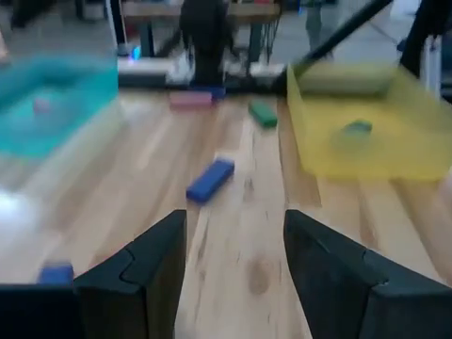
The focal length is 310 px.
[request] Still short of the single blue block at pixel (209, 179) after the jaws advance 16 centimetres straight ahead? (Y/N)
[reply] Y
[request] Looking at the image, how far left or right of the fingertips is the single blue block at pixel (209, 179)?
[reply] left 1.3 centimetres
